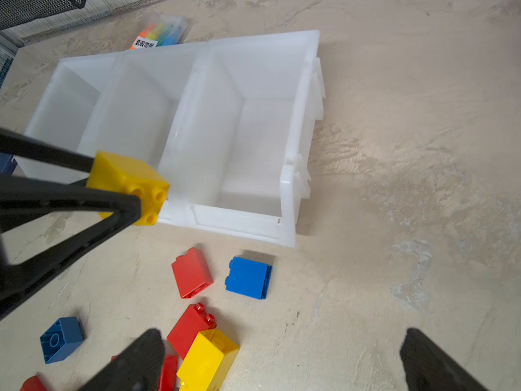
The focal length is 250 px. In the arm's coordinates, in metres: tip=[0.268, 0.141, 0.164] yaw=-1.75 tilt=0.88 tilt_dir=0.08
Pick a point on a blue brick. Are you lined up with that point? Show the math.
Blue brick: pixel (62, 337)
Where the gripper would land, going straight down: (329, 325)
Gap right in the image ≈ -0.305 m
Gap up in the image ≈ -0.013 m
Image right, in the arm's axes = (cos(yaw), sin(yaw)) = (cos(-1.75), sin(-1.75)) = (-0.178, -0.984)
Image up, in the arm's axes = (-sin(yaw), cos(yaw)) = (0.984, -0.178)
Move = gap right × image right + gap up × image up = -0.305 × (-0.178, -0.984) + (-0.013) × (0.984, -0.178) = (0.041, 0.302) m
Goal = tip + move = (0.268, 0.141) + (0.041, 0.302) = (0.309, 0.443) m
Length of the move = √(0.041² + 0.302²) = 0.305 m
Lined up (within 0.02 m)? 0.305 ≥ 0.02, so no
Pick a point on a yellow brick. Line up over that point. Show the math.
Yellow brick: pixel (121, 174)
Where the gripper would land, going straight down: (329, 325)
Gap right in the image ≈ -0.101 m
Gap up in the image ≈ 0.085 m
Image right, in the arm's axes = (cos(yaw), sin(yaw)) = (cos(-1.75), sin(-1.75)) = (-0.178, -0.984)
Image up, in the arm's axes = (-sin(yaw), cos(yaw)) = (0.984, -0.178)
Move = gap right × image right + gap up × image up = -0.101 × (-0.178, -0.984) + 0.085 × (0.984, -0.178) = (0.102, 0.084) m
Goal = tip + move = (0.268, 0.141) + (0.102, 0.084) = (0.370, 0.225) m
Length of the move = √(0.102² + 0.084²) = 0.132 m
Lined up to begin with (within 0.02 m)? 0.132 ≥ 0.02, so no
